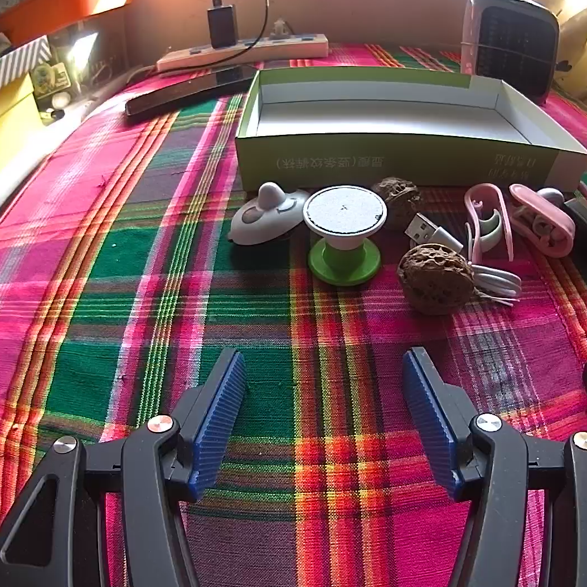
1. Relative to the black charger, tell me if the green-and-white spool is right or left in the image.
Right.
2. With respect to the camera, is the black charger moved farther or closer when it's brought to the grey-white gadget?
Closer.
3. In the image, to move the grey-white gadget to the black charger, is the direction down or up?
Up.
